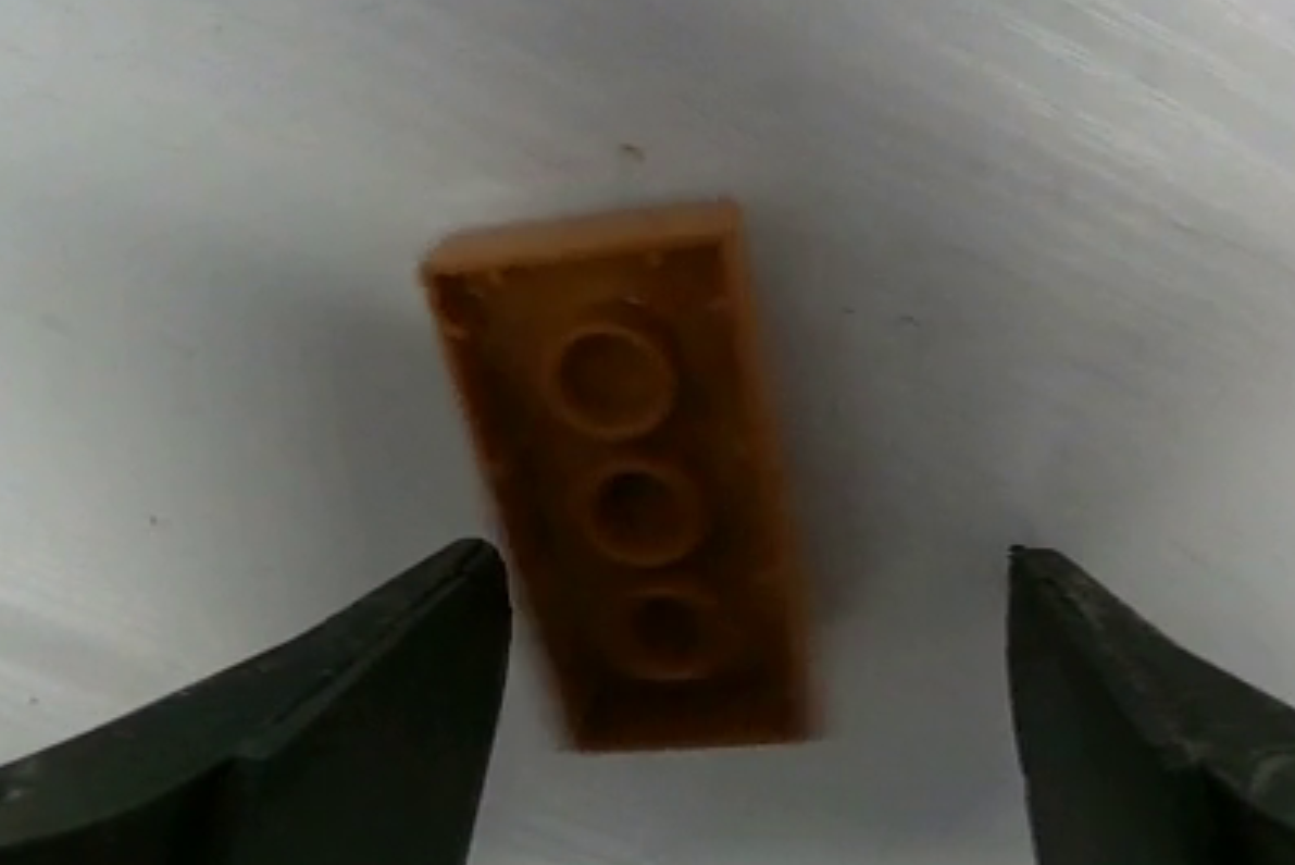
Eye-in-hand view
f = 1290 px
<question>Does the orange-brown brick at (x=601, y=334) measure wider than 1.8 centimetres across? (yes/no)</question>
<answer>Yes</answer>
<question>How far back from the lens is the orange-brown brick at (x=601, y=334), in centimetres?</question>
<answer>12.6 centimetres.</answer>
